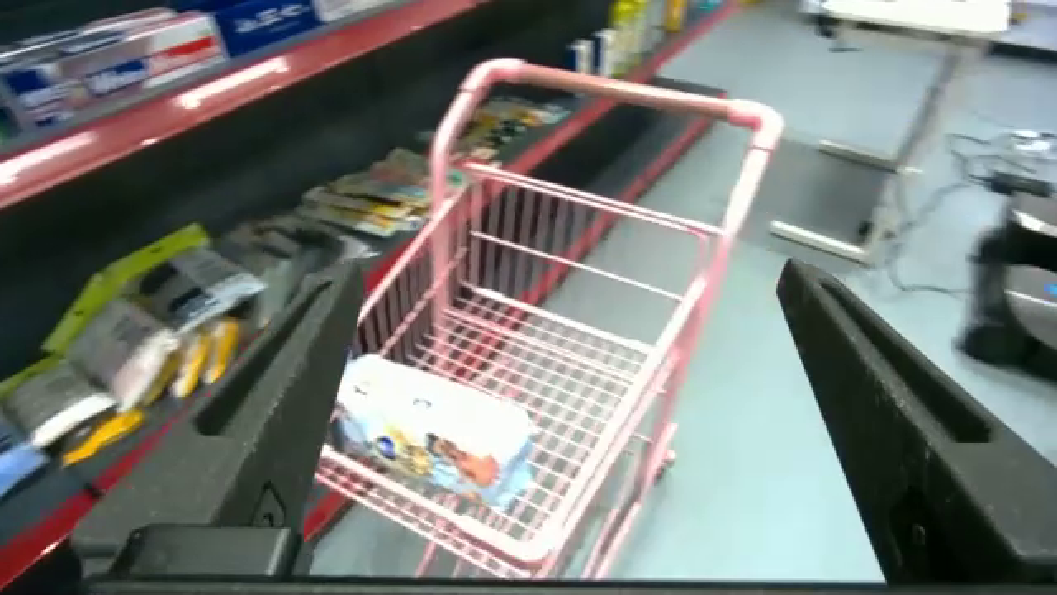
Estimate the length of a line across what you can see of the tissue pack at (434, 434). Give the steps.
Physical size ~ 11.2 cm
Opposite edges: (419, 476), (454, 382)
Size in the image = sqrt((454 - 419)**2 + (476 - 382)**2) = 100 px
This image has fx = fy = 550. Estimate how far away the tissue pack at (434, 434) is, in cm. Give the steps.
Depth = focal length * physical size / size in the image = 550 * 11.2 / 100 = 61.6 cm
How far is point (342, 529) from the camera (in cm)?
121.9
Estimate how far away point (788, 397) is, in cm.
141.9
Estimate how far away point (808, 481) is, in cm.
126.0
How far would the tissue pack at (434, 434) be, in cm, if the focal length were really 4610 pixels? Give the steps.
Depth = focal length * physical size / size in the image = 4610 * 11.2 / 100 = 516.3 cm
